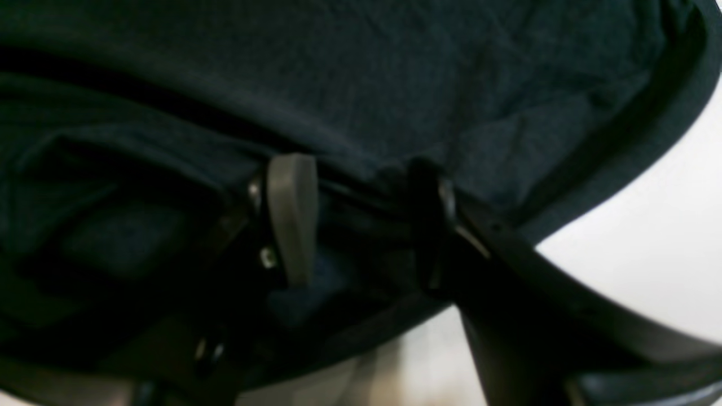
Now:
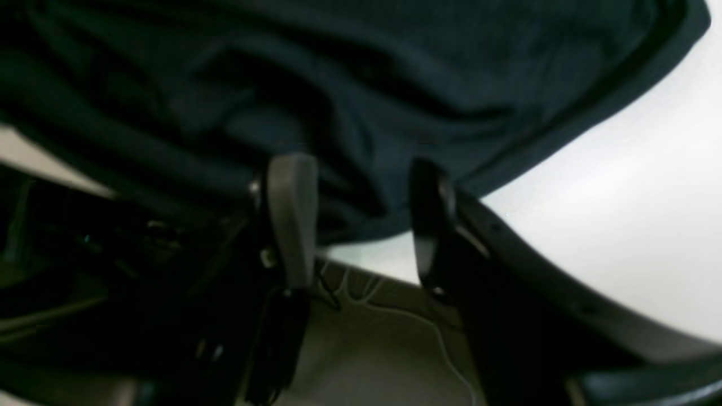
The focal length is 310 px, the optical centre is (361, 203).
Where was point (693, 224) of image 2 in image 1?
hidden
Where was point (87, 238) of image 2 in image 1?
out of view
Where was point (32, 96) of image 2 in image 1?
out of view
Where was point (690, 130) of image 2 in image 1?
[706, 241]
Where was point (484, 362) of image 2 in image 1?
on the gripper
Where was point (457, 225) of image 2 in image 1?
on the gripper
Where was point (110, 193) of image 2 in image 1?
out of view
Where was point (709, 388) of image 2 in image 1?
on the gripper
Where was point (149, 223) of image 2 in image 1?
out of view
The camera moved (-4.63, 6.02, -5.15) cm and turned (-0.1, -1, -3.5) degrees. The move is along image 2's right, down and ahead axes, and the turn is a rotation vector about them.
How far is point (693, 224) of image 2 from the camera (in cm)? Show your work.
Match in image 1: hidden, so can't triangulate
Estimated depth ≈ 15.6 cm
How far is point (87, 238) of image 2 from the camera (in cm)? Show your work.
Match in image 1: out of view, so can't triangulate
Estimated depth ≈ 14.6 cm
